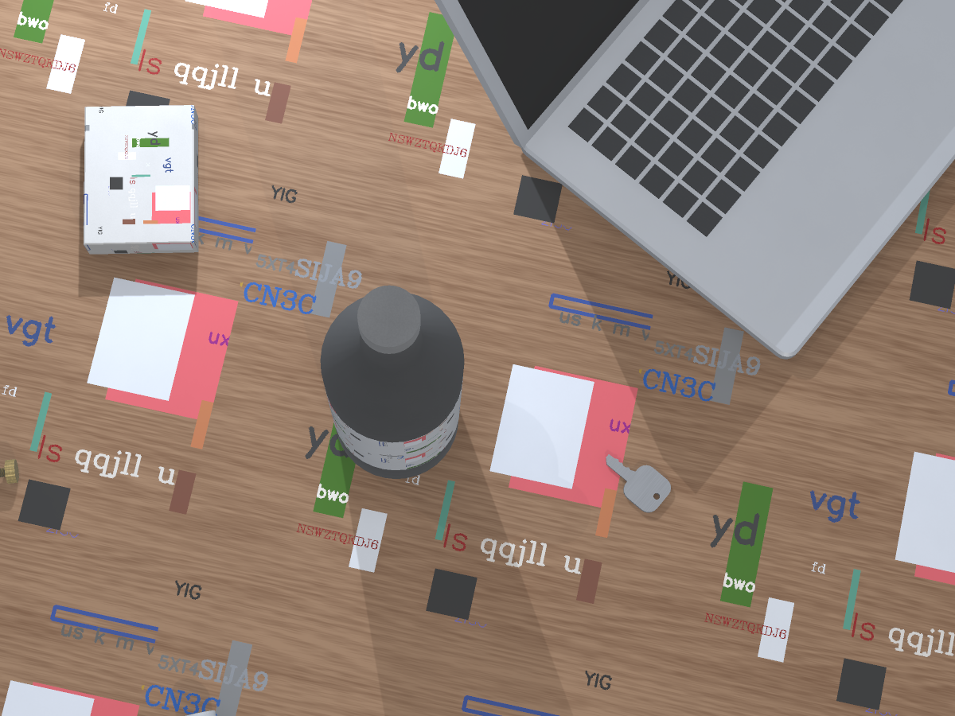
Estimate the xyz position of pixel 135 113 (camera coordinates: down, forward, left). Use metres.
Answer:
(-0.151, 1.307, 0.211)

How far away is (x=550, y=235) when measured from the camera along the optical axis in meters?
1.326

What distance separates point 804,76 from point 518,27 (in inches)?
7.90

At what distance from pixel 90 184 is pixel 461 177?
0.230 meters

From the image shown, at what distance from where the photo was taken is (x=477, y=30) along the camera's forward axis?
122.8 cm

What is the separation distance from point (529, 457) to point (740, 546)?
0.457 ft

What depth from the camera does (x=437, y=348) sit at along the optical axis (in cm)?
108.7

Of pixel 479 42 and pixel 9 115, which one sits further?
pixel 9 115

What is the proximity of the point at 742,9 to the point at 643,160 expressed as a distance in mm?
119

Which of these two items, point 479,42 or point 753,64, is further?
point 753,64

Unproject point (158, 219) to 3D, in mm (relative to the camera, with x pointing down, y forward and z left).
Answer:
(-85, 1295, 195)

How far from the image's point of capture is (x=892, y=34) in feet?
4.409

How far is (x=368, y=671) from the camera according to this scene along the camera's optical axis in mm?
1273

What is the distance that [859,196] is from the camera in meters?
1.323

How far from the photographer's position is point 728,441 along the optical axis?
130.4 centimetres

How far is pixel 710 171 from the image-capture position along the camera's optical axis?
1323 millimetres

